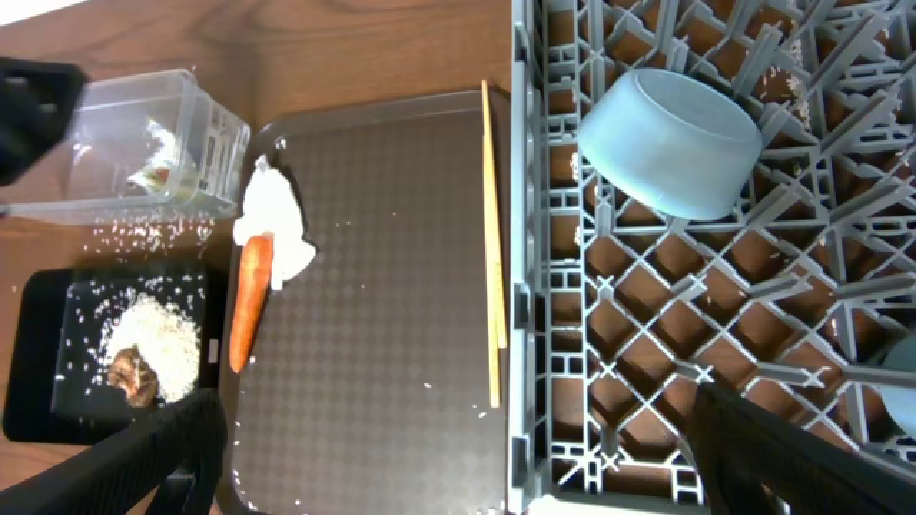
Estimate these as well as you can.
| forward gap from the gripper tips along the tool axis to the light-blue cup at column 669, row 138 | 19.9 centimetres |
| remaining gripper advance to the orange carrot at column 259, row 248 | 34.6 centimetres |
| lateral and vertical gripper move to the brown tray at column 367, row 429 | left by 7.9 centimetres and down by 24.4 centimetres |
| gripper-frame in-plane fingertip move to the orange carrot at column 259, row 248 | left by 19.4 centimetres and down by 11.3 centimetres |
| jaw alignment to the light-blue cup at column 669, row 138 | right by 12.3 centimetres and up by 2.2 centimetres |
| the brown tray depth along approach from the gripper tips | 24.0 centimetres |
